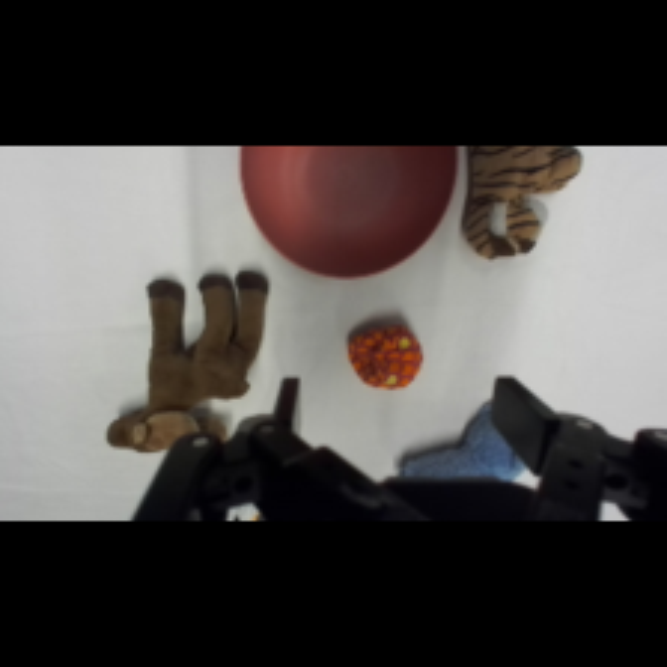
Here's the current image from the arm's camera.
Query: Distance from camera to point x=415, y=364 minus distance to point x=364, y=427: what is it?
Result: Around -7.7 centimetres
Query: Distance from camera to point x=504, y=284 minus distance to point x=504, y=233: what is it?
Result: Around 7.5 centimetres
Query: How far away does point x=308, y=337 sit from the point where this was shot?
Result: Around 40.2 centimetres
